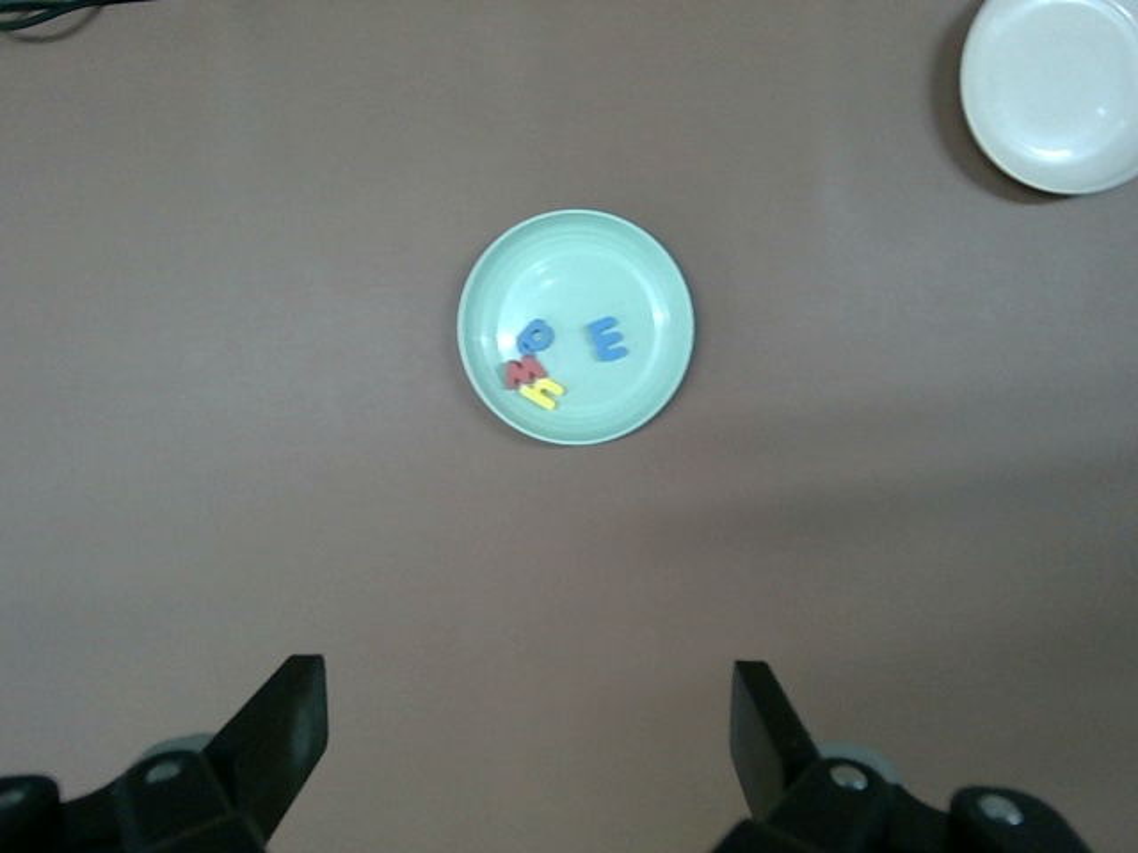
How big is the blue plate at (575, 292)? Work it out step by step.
Actual size ~ 19.8 cm
Opposite edges: (575, 210), (575, 443)
Size in pixels = 443 - 210 = 233 px
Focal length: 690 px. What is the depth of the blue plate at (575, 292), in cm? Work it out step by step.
Depth = focal length * actual size / size in pixels = 690 * 19.8 / 233 = 58.6 cm
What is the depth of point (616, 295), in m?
0.61
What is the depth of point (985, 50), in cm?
58.3
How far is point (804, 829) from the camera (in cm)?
9.1
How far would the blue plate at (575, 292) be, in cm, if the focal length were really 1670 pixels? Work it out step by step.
Depth = focal length * actual size / size in pixels = 1670 * 19.8 / 233 = 141.9 cm
